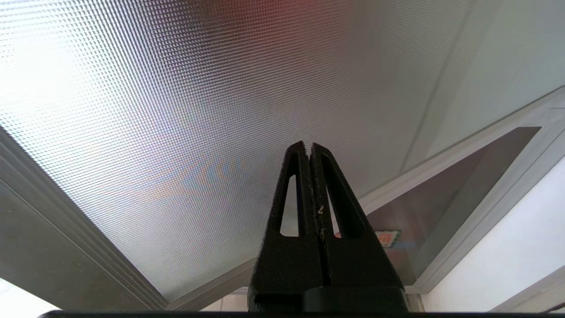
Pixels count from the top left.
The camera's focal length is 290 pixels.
Camera distance of the spot at pixel (503, 179)?
0.524 meters

Distance from camera: which is greater, the spot at pixel (513, 207) or the spot at pixel (483, 272)?
the spot at pixel (483, 272)

The spot at pixel (503, 179) to the spot at pixel (510, 171), how far?
0.023 meters

what is distance between the spot at pixel (452, 225) and the spot at pixel (483, 272)
0.175 meters

How far off is the spot at pixel (486, 196) from the spot at pixel (457, 172)?
0.111 meters

